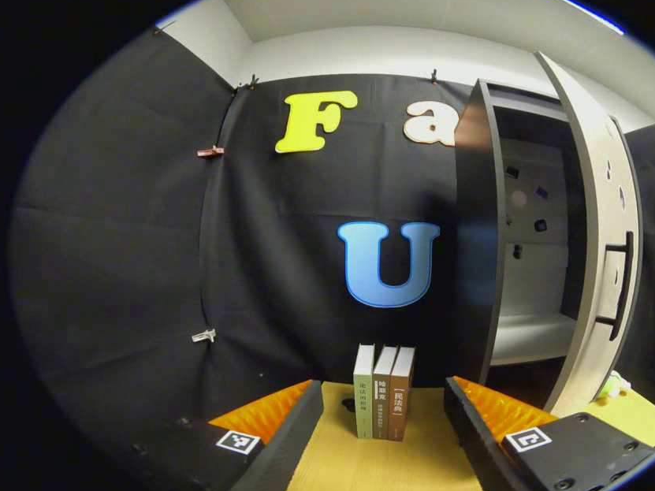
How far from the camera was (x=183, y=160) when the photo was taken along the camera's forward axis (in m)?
0.699

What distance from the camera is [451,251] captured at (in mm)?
756

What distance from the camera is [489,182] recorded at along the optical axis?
1.222 feet

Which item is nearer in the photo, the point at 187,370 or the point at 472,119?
the point at 472,119

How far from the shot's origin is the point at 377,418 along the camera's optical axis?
0.448m

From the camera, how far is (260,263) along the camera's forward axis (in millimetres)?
834

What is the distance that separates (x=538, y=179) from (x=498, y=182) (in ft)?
1.451

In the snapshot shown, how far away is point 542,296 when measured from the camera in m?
0.537

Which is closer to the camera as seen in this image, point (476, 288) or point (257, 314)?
point (476, 288)

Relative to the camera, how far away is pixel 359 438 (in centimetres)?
47.3

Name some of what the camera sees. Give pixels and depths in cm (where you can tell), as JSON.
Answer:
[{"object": "wooden table", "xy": [382, 490]}, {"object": "bare white shelf", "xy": [532, 340], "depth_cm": 38.6}, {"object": "tall cabinet", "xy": [477, 230], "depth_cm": 45.2}]

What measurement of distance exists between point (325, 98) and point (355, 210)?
53.2 cm

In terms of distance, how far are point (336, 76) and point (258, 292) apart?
3.312 feet

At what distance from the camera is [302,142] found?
2.750 ft

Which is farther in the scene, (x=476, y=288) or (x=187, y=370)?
(x=187, y=370)

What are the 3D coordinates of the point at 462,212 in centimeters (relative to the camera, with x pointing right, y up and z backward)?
(34.6, 10.4, -58.3)

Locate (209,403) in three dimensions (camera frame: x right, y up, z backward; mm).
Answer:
(-489, -638, -686)

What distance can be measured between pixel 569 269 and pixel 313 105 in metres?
1.112
